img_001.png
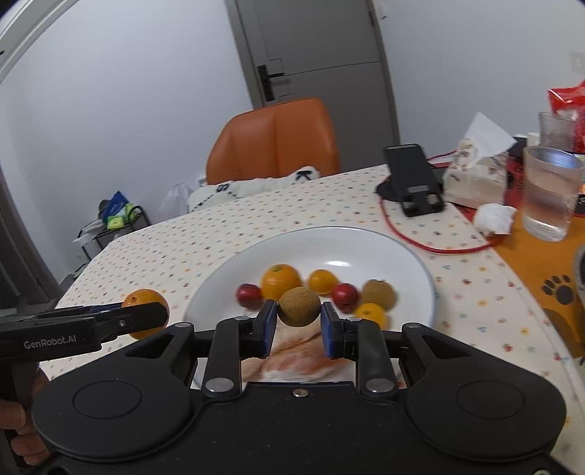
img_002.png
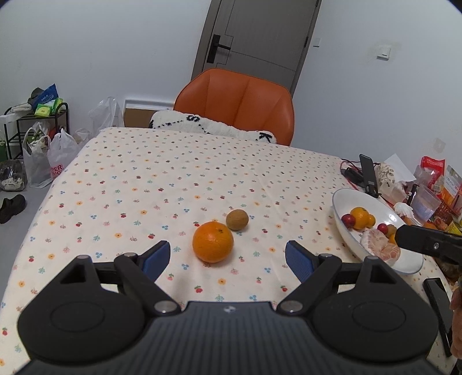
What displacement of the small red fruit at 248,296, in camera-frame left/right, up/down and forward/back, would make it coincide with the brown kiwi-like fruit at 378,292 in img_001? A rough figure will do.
111 mm right / 10 mm up / 39 mm back
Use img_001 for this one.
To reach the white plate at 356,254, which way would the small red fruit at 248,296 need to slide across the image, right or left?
right
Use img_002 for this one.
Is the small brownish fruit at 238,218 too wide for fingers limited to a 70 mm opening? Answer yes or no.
no
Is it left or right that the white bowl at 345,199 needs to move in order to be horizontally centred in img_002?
left
